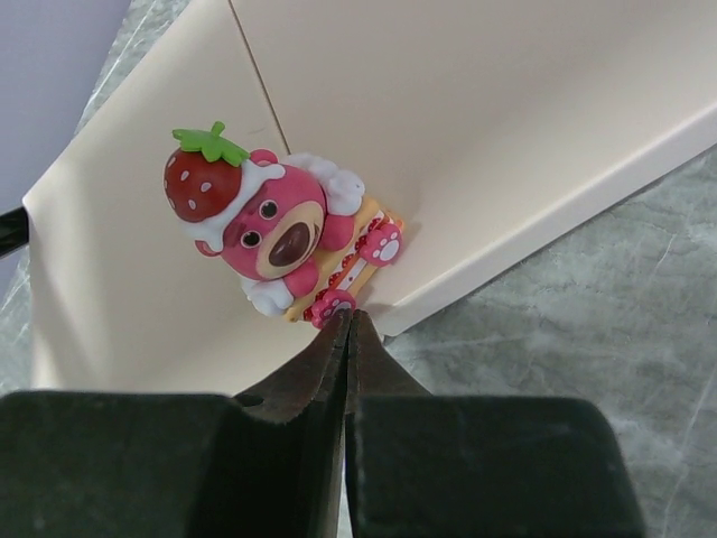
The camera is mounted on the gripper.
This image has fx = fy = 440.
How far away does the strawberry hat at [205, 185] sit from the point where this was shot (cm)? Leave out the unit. 10.9
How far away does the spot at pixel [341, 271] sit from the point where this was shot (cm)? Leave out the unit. 14.4
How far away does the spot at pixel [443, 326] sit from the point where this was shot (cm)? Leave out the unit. 16.7
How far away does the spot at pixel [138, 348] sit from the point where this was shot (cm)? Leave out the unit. 22.3
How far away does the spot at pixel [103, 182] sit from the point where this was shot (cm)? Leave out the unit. 27.9
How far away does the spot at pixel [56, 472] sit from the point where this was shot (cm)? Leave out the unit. 3.0
